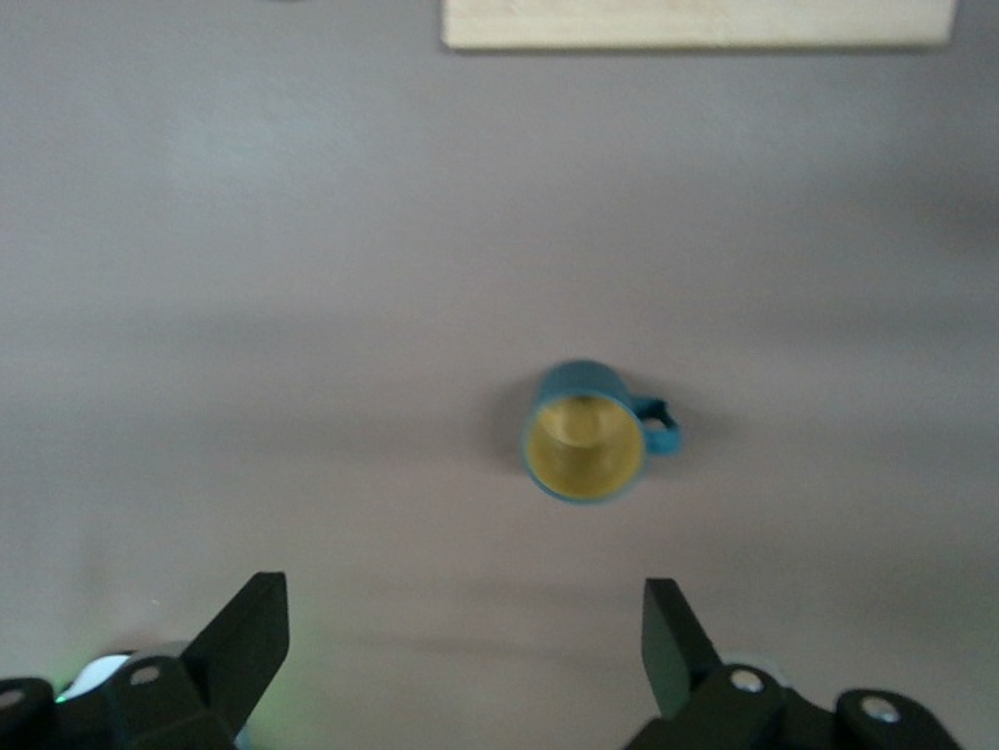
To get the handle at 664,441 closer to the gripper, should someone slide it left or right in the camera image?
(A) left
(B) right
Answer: (A)
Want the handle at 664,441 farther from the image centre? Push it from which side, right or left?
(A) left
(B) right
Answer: (A)
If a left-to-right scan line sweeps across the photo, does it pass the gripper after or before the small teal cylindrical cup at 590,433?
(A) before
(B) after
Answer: (A)
